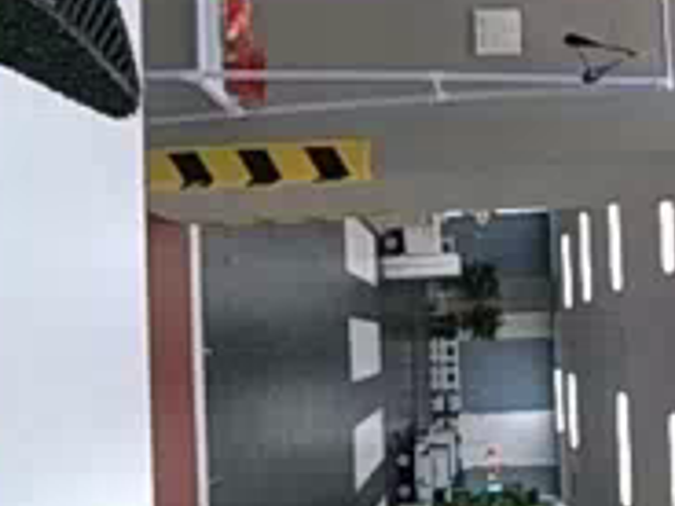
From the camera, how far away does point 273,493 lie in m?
4.167

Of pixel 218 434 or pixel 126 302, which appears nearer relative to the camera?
pixel 126 302

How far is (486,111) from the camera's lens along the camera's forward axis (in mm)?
2138

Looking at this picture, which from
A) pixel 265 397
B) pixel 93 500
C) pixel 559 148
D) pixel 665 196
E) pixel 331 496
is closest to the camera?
pixel 93 500

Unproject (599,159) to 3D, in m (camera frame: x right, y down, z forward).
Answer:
(0.713, -0.256, 2.105)

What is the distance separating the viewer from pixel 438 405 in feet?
30.769

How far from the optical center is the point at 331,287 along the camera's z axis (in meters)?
6.108

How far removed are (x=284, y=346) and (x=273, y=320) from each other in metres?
0.265

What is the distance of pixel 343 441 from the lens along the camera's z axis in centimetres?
617.7

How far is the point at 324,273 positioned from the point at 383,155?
376.1cm

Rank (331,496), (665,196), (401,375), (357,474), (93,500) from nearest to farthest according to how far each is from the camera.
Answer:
1. (93,500)
2. (665,196)
3. (331,496)
4. (357,474)
5. (401,375)

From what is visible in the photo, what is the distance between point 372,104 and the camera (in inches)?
81.96

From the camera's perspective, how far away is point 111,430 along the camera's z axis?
602 mm

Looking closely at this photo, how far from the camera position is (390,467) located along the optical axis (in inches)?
344.69

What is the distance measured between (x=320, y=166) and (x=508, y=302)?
24.525 ft

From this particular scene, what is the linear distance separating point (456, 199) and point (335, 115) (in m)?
0.631

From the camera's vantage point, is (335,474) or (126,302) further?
(335,474)

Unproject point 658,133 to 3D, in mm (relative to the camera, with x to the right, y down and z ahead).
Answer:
(854, -321, 2046)

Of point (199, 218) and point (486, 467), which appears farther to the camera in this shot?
point (486, 467)

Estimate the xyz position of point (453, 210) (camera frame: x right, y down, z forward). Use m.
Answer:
(0.415, -0.148, 2.813)

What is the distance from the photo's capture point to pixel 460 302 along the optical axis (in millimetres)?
9488

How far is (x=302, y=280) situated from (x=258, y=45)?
2992 mm

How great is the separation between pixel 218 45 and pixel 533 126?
82.2 cm
